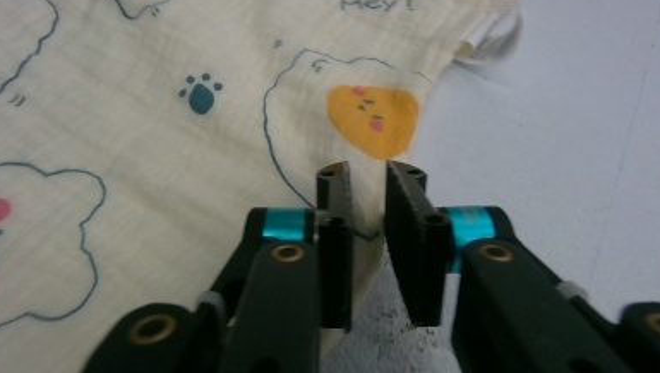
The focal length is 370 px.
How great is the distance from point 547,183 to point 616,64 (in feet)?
0.280

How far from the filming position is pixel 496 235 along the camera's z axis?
7.6 centimetres

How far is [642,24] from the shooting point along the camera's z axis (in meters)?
0.185

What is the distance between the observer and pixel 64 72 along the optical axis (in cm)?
12.8

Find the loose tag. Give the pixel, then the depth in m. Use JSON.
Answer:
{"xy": [487, 33], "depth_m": 0.163}

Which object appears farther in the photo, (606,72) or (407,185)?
(606,72)

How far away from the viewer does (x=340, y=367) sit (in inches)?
3.79

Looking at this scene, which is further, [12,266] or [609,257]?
[609,257]

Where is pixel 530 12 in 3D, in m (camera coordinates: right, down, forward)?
(0.099, -0.086, 0.181)

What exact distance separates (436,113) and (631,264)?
80 mm

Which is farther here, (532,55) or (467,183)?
(532,55)

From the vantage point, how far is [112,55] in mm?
136

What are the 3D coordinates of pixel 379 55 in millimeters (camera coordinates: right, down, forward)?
(20, -53, 150)

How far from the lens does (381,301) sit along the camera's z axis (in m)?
0.105

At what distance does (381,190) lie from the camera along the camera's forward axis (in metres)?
0.104

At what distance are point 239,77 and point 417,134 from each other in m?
0.066

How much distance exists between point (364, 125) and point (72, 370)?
0.096 metres

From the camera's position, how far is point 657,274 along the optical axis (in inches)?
4.65
